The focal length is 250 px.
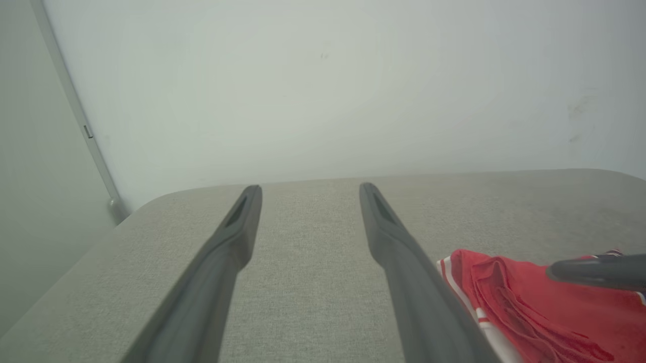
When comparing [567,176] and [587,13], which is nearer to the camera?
[567,176]

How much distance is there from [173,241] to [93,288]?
103mm

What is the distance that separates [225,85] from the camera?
2.062ft

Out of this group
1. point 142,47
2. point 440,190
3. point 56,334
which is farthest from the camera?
point 142,47

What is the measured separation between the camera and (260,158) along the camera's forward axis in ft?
2.326

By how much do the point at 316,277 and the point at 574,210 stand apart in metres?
0.424

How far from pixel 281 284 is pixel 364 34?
1.904 feet

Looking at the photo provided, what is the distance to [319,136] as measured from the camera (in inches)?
27.07

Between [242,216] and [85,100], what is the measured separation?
0.840 m

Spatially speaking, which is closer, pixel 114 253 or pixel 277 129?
pixel 114 253

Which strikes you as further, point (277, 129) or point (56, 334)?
point (277, 129)

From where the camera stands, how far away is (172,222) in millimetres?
409

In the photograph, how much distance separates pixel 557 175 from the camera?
0.505m

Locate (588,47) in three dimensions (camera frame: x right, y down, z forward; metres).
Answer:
(0.707, -0.338, 0.614)

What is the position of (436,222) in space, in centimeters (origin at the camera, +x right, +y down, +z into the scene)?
(16.7, 7.3, 36.4)

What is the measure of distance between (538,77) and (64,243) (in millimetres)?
1304

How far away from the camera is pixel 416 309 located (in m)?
0.060

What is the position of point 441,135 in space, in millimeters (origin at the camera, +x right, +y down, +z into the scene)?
(333, -108, 697)

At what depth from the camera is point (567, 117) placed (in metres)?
0.690

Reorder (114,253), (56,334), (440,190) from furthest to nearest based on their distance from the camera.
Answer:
(440,190) > (114,253) > (56,334)

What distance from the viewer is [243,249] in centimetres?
7.9

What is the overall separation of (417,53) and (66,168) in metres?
0.934

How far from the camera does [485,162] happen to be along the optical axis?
735mm
